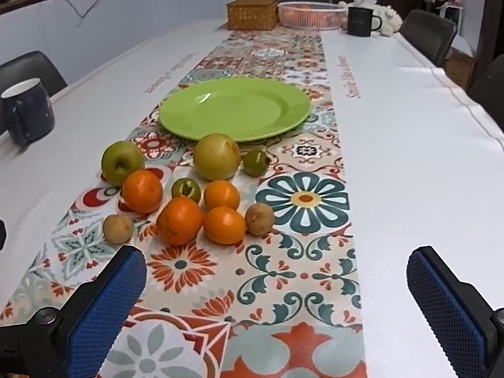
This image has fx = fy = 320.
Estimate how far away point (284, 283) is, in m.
0.229
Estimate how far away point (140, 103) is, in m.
0.516
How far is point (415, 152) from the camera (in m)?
0.386
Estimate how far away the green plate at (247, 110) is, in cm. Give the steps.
True span: about 21.6 cm
Opposite edges: (160, 107), (309, 111)
Span in pixels = sqrt((309 - 160)^2 + (111 - 107)^2) = 149 px
Distance = focal length * true span / span in pixels = 320 * 21.6 / 149 = 46.4 cm
